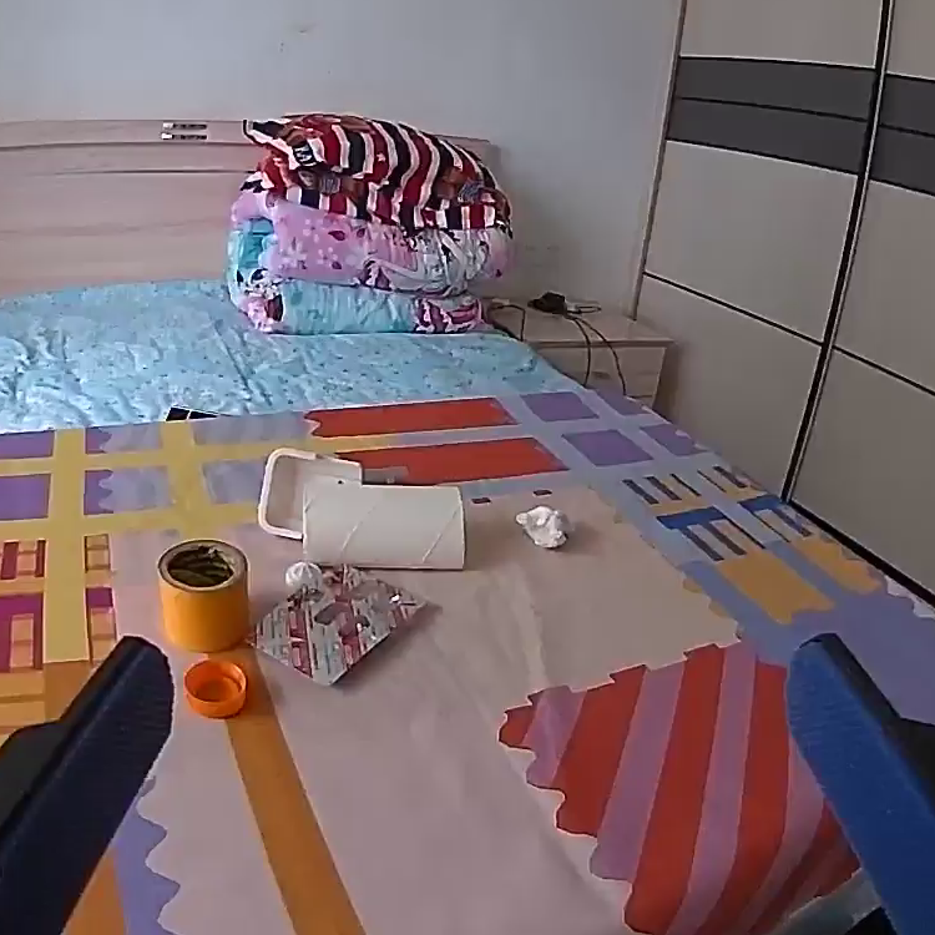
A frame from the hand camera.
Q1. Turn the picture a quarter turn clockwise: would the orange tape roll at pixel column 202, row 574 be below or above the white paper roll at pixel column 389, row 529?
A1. above

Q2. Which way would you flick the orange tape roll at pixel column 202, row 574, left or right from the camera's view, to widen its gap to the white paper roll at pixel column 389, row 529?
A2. left

